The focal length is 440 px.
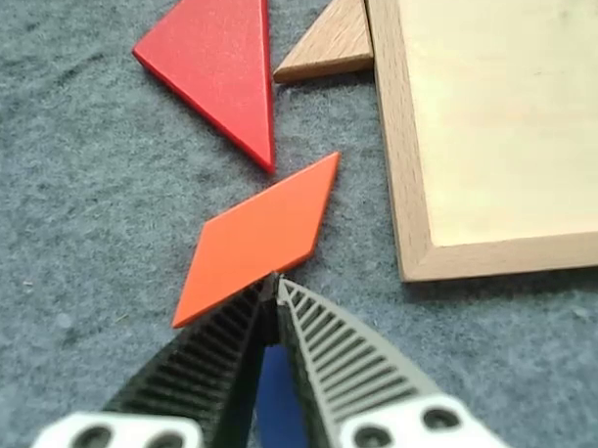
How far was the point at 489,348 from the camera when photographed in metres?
0.133

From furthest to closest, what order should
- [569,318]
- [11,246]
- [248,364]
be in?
1. [11,246]
2. [569,318]
3. [248,364]

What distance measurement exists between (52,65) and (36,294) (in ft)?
0.280

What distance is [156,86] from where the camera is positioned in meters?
0.161

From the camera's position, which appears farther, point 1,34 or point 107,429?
point 1,34

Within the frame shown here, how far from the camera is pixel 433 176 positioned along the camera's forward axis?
143mm

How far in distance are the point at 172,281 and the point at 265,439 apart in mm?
57

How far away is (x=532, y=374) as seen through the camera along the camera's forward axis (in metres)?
0.130

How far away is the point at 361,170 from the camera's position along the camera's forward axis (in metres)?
0.148

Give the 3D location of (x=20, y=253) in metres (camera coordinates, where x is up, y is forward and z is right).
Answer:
(-0.010, 0.154, -0.096)

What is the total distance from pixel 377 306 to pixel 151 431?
84 mm

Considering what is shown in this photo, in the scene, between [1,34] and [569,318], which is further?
[1,34]

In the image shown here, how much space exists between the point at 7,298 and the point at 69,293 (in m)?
0.022

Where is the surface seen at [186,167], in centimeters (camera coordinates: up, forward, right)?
(2.0, 15.4, -3.9)

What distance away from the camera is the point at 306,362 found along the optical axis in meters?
0.090

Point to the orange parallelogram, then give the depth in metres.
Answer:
[258,237], 0.138 metres

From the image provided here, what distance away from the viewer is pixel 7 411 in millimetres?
143

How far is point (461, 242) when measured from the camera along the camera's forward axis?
0.448ft
